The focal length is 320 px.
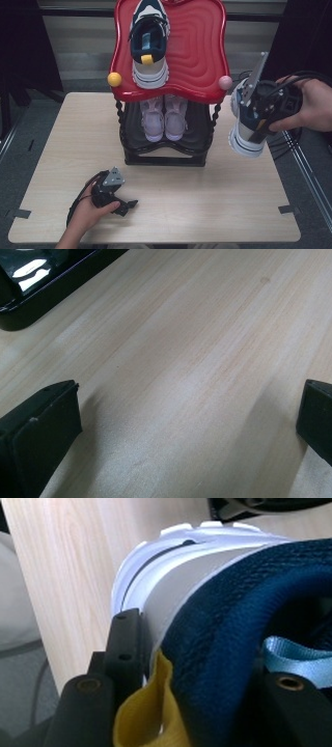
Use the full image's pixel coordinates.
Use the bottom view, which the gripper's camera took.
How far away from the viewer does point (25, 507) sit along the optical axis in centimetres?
35.3

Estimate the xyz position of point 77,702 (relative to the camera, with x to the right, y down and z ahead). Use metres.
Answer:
(-0.019, 0.017, 0.066)

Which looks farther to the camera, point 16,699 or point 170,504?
point 16,699

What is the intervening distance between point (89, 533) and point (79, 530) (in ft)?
0.041

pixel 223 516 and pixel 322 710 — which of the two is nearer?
pixel 322 710

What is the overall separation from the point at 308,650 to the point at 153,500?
310 millimetres

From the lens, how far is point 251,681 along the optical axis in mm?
80

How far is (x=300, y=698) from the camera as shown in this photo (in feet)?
0.229

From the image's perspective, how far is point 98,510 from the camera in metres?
0.360

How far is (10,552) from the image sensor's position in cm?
46.4

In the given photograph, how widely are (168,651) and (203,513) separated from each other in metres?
0.318

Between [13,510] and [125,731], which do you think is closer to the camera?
[125,731]

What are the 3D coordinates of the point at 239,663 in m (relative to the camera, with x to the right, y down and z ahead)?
(0.017, 0.010, 0.076)

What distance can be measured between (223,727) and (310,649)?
4.0cm

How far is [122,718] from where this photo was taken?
66 mm

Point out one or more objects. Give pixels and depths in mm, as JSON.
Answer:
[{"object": "navy collar", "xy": [283, 579], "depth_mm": 82}]

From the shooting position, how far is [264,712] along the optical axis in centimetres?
7.1

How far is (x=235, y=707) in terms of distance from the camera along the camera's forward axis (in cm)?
7.5
